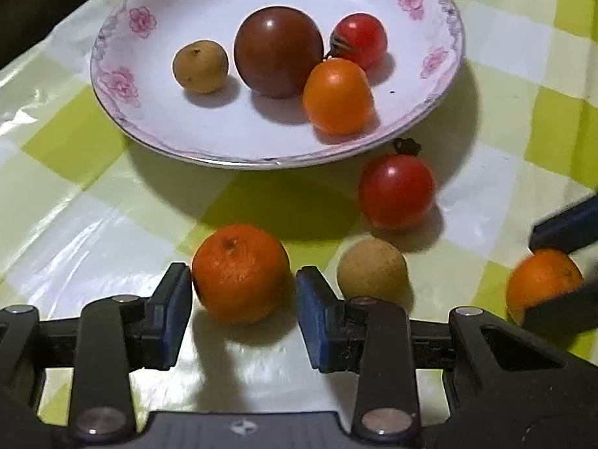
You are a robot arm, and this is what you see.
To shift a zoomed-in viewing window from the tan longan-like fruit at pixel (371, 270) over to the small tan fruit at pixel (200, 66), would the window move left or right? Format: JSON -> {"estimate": "left"}
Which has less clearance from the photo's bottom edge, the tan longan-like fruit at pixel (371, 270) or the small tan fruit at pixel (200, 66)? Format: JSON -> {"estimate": "the tan longan-like fruit"}
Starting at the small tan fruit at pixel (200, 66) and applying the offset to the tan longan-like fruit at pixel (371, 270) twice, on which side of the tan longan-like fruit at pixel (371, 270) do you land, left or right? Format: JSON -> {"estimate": "right"}
